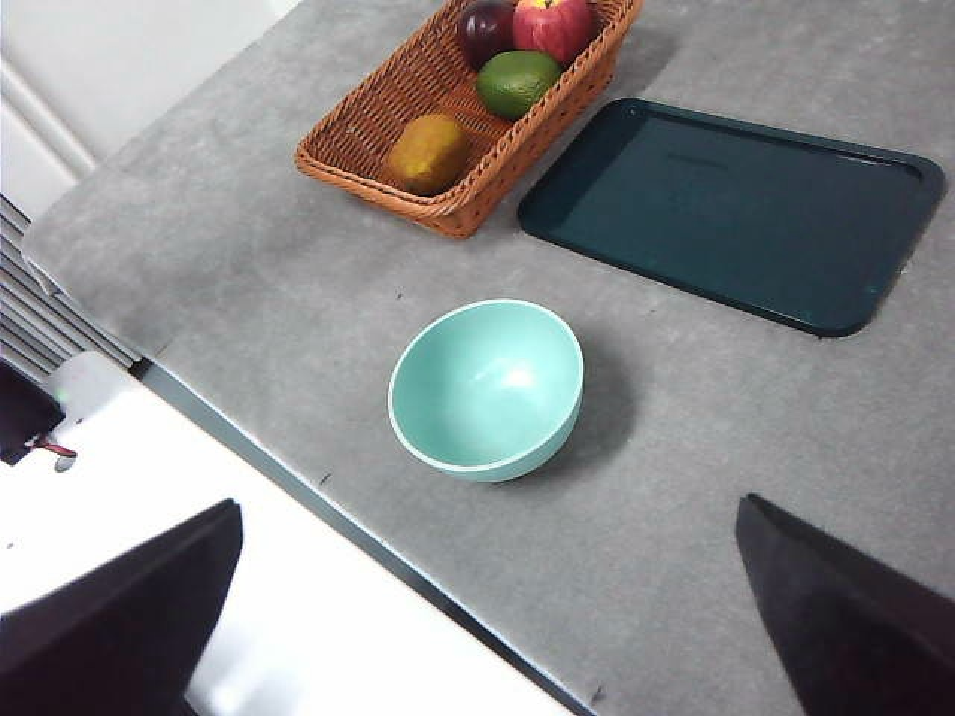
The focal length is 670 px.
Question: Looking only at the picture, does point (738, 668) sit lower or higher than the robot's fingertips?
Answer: In the picture, point (738, 668) appears lower than the robot's fingertips.

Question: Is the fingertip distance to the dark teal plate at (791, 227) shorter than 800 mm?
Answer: yep

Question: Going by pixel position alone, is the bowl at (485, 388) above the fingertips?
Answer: Yep.

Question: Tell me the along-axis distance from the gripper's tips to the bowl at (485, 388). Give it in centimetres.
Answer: Ignoring sideways offset, the bowl at (485, 388) is ahead of the fingertips along the gripper's axis by 30.6 cm.

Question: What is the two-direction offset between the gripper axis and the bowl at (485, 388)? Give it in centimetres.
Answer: The in-plane displacement from the gripper axis to the bowl at (485, 388) amounts to 0.3 cm left and 11.0 cm down.

